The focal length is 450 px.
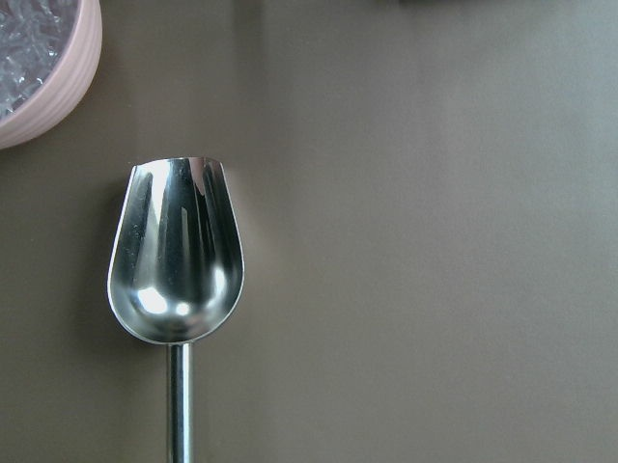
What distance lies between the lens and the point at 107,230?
363 millimetres

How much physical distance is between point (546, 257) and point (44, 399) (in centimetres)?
41.6

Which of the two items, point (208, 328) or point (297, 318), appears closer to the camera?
point (208, 328)

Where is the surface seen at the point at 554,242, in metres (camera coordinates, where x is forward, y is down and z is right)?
(0.363, 0.010, 0.199)

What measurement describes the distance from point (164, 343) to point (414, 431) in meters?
0.204

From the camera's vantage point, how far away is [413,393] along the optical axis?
0.353 meters

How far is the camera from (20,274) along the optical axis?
0.359m

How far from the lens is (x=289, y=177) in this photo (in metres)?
0.366

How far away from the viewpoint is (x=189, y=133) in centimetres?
36.9

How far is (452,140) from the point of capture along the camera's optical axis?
1.210 feet

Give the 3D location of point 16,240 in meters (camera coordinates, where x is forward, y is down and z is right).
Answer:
(0.362, 0.009, -0.238)

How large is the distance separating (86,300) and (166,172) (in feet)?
0.399

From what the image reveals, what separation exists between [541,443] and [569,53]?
1.050ft

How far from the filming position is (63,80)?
0.930 ft

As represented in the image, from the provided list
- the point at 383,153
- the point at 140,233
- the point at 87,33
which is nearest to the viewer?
the point at 87,33

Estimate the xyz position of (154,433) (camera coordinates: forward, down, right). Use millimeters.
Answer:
(350, 160, -122)

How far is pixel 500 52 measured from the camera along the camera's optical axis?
1.230 ft

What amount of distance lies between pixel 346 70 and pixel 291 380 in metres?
0.257

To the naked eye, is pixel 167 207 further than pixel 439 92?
No

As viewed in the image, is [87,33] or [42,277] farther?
[42,277]

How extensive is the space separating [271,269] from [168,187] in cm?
10.4

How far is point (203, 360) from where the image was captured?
35.4cm

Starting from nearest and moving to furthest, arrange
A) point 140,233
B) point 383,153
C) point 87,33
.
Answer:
point 87,33 < point 140,233 < point 383,153
